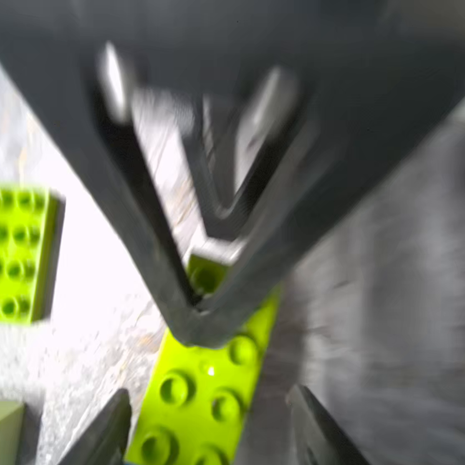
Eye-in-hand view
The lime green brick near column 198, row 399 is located 0.010 m from the end effector's fingertips.
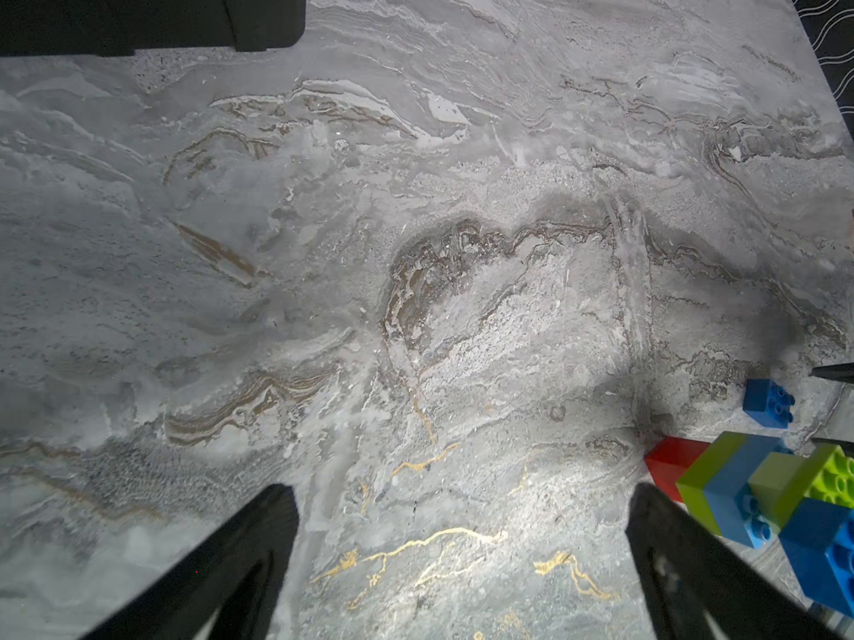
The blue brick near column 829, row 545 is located 0.190 m from the end effector's fingertips.
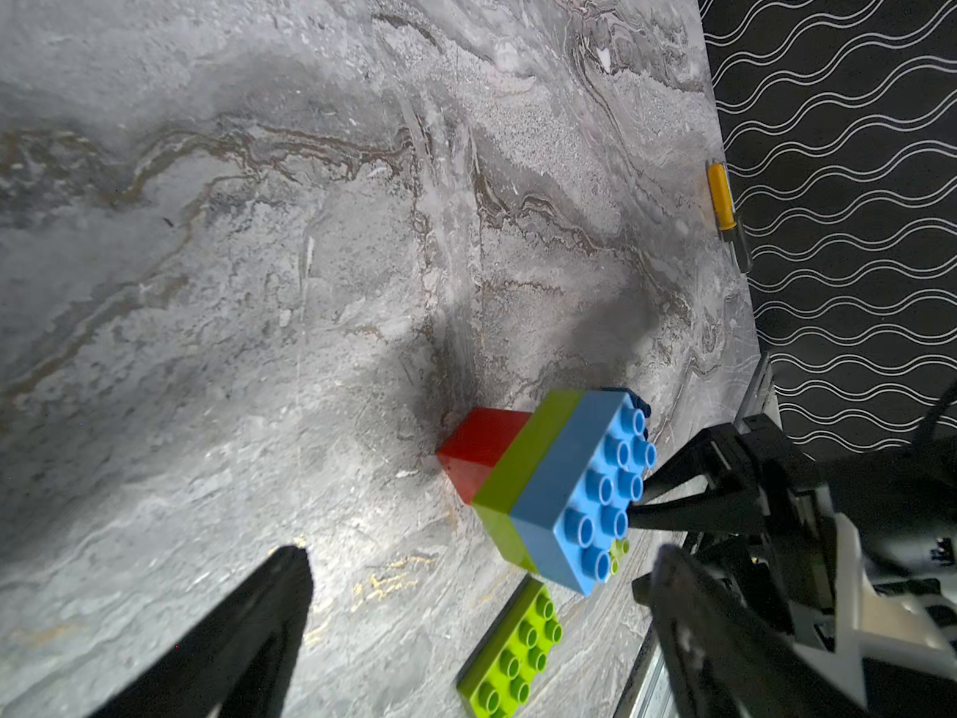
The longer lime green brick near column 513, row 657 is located 0.144 m from the end effector's fingertips.
